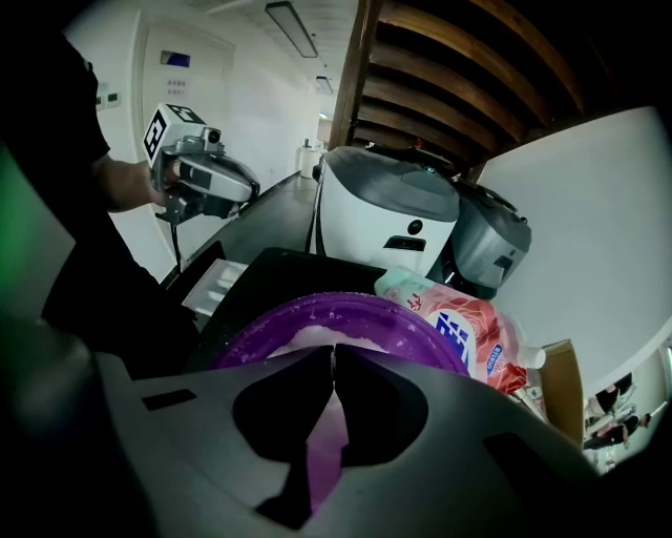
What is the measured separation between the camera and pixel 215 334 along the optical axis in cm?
21.8

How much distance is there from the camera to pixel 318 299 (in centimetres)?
11.1

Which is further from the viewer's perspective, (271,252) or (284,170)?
(284,170)

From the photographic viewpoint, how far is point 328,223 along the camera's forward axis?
0.564 metres

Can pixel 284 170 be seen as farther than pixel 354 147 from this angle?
Yes

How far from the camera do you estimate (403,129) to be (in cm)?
102.4

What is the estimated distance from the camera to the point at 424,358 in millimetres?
118

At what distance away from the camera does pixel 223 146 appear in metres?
0.173

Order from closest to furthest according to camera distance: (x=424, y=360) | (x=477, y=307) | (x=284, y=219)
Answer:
(x=424, y=360)
(x=477, y=307)
(x=284, y=219)

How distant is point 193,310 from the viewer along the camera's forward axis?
282 millimetres

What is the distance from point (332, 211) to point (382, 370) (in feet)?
1.705

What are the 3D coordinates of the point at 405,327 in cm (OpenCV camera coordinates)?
(6.1, 5.0, 12.3)

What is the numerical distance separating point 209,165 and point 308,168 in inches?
176.23

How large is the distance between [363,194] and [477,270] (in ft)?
2.536

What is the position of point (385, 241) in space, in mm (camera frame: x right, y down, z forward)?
(165, -86, 488)

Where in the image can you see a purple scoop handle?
[323,442]

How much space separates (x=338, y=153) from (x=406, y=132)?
1100 mm

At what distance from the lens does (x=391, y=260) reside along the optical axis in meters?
0.542
